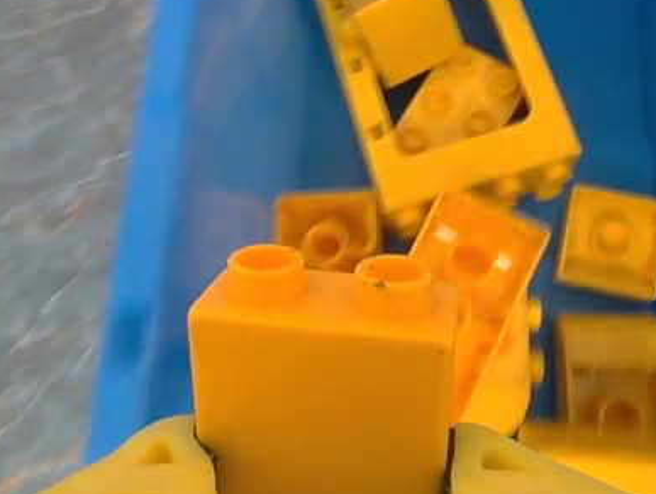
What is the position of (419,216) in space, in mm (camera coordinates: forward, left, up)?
(205, -28, 10)

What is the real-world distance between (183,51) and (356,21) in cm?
8.2

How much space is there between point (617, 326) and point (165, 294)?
0.143 metres

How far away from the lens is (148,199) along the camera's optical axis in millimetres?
135

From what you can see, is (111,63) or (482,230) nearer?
(482,230)

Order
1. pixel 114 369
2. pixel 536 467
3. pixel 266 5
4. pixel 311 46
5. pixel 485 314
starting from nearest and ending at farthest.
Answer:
pixel 536 467
pixel 114 369
pixel 485 314
pixel 266 5
pixel 311 46

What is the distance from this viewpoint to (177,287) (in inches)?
5.35

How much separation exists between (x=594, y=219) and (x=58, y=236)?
0.644 ft

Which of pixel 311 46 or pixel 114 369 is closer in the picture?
pixel 114 369

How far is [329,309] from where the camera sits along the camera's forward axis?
0.082 m

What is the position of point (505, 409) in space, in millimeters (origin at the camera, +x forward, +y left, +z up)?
(187, -50, -45)

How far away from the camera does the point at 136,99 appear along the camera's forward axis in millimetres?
265

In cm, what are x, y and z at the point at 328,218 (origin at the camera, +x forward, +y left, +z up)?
(20.9, 0.0, 0.9)

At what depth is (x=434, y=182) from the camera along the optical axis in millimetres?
203

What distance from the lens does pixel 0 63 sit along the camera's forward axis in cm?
27.6

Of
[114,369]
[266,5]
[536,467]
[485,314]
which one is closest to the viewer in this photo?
[536,467]

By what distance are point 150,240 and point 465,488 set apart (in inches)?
3.27

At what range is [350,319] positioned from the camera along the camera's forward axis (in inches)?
3.14

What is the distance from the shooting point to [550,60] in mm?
243

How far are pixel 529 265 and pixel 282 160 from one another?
0.290 feet

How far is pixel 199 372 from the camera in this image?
0.277 feet

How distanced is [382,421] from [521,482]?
1.7 cm

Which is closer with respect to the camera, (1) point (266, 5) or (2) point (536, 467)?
(2) point (536, 467)
